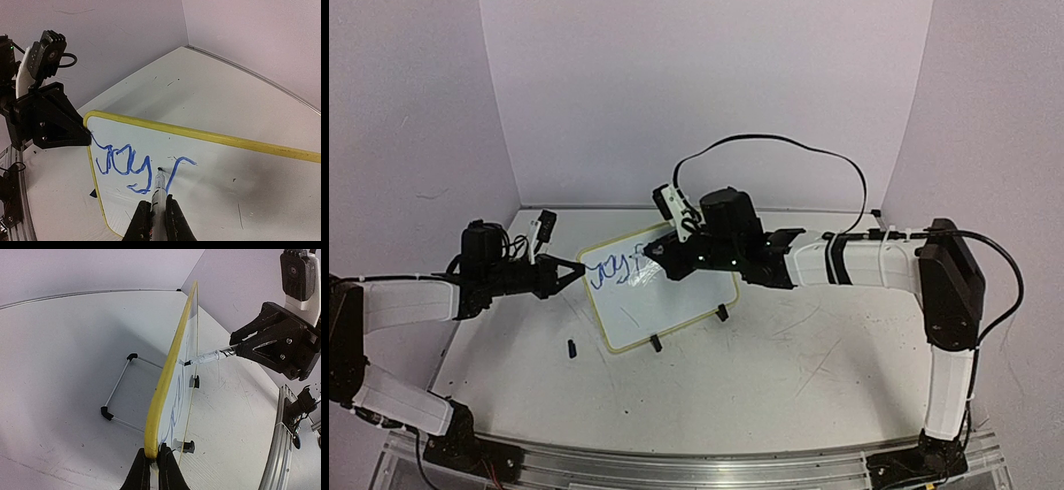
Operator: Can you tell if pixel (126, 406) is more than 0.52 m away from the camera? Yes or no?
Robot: No
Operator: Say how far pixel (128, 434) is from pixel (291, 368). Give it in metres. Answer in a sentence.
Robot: Measured in 3D, the distance from pixel (128, 434) to pixel (291, 368) is 0.260 m.
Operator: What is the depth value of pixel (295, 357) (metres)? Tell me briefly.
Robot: The camera is separated from pixel (295, 357) by 0.158 m.
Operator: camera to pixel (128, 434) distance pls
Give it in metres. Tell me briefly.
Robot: By my estimate, pixel (128, 434) is 0.267 m from the camera.
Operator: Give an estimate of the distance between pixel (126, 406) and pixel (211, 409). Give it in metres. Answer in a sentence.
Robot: The direct distance between pixel (126, 406) and pixel (211, 409) works out to 0.209 m.
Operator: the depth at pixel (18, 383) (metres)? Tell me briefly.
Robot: From the lens, pixel (18, 383) is about 0.226 m away.
